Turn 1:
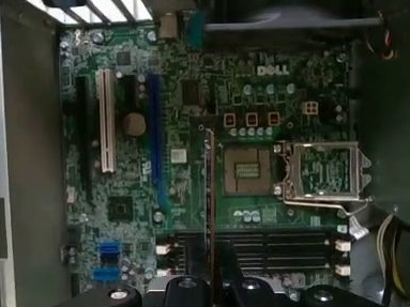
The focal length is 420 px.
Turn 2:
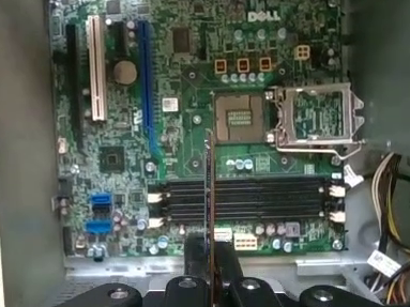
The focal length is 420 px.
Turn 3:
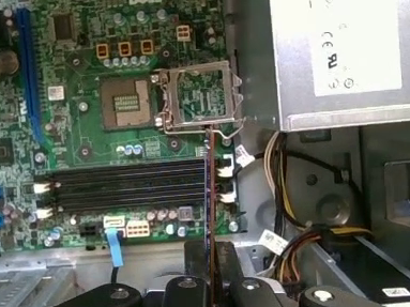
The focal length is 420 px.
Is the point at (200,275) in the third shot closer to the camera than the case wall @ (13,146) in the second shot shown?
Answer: Yes.
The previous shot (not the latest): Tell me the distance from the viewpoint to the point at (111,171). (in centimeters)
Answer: 36.5 centimetres.
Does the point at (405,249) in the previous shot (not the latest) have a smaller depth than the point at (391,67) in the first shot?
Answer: No.
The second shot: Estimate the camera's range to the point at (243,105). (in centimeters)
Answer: 35.8 centimetres.
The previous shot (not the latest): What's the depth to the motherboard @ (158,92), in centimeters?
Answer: 35.9 centimetres.
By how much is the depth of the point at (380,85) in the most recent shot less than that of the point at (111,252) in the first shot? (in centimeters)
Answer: 15.5 centimetres.
